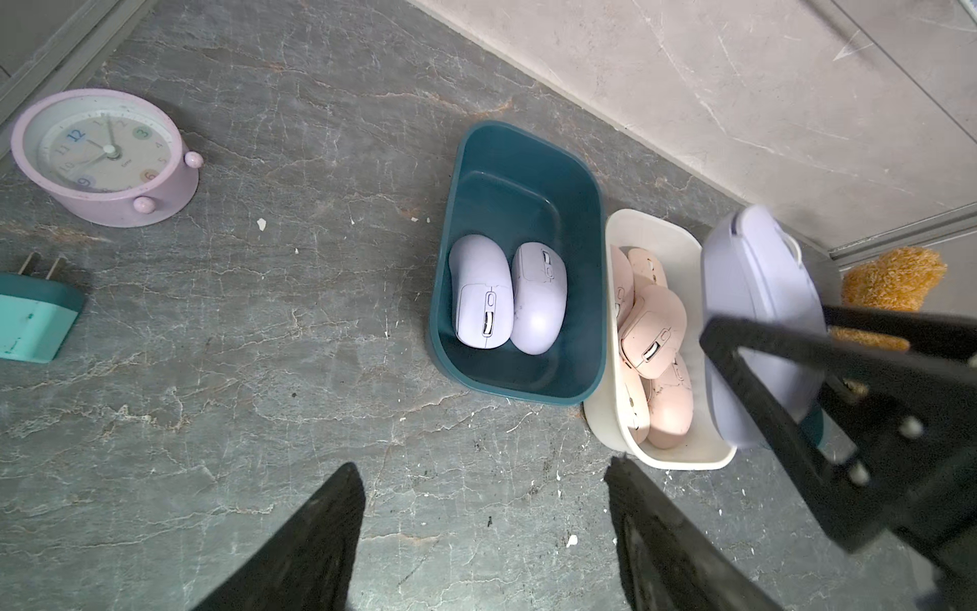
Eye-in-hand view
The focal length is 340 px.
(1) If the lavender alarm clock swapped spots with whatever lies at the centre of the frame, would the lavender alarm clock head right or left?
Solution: right
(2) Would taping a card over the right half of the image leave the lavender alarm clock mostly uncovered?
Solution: yes
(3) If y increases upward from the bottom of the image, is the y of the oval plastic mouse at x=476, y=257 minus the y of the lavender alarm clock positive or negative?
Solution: negative
